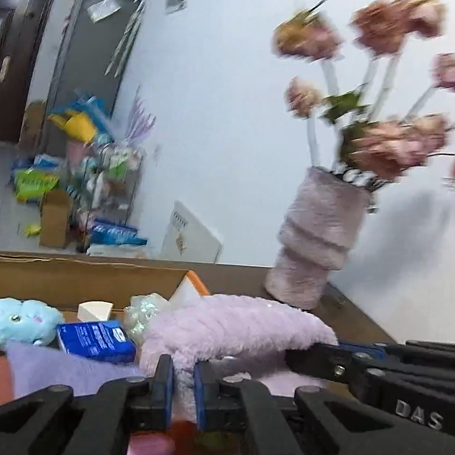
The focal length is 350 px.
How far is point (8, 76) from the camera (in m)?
3.382
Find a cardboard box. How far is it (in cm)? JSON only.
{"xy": [54, 269], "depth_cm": 39.1}
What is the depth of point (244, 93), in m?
1.137
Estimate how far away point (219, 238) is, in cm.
125.1
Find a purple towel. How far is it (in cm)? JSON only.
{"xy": [63, 370], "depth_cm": 27.1}
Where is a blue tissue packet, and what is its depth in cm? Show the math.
Pixel: (96, 340)
Endpoints: (59, 342), (133, 342)
Size in pixels = 133 - 59 = 74 px
Real size: about 7.8 cm
Depth = focal length * real size / size in pixels = 350 * 7.8 / 74 = 36.9 cm
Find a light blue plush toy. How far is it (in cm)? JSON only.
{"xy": [21, 320], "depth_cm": 32.4}
